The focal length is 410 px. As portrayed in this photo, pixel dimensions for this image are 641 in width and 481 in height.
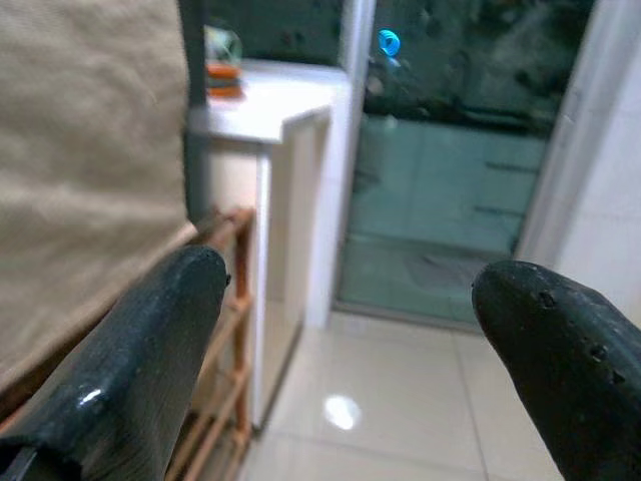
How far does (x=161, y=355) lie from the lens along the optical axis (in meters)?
0.07

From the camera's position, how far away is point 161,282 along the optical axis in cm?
7.4

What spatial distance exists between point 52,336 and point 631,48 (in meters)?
1.19

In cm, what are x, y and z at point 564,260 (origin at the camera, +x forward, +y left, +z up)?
(104.0, -64.2, -7.8)

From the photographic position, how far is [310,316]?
1296 mm

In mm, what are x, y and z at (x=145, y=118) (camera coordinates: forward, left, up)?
(401, 173, 112)

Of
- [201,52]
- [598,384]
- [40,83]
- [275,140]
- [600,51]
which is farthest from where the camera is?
[600,51]

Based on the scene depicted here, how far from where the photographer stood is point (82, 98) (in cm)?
32.0

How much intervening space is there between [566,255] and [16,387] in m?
1.14

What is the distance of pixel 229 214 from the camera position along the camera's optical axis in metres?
0.70

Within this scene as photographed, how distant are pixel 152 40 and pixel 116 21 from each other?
5.2 cm

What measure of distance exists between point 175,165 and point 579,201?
3.205ft

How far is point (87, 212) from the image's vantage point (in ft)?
1.13

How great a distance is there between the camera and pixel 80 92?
0.32m

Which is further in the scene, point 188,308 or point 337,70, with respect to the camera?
point 337,70

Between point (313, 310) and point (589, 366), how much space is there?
1.25 m

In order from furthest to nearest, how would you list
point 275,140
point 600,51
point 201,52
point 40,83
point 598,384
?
point 600,51, point 275,140, point 201,52, point 40,83, point 598,384

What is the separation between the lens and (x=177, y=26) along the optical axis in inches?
17.12

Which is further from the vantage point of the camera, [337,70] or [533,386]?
[337,70]

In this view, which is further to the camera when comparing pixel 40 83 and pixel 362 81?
pixel 362 81

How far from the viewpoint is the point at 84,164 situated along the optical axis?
33.6 cm

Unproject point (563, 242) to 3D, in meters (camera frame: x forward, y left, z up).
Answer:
(1.040, -0.639, -0.031)

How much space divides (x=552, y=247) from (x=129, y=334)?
1.21 metres
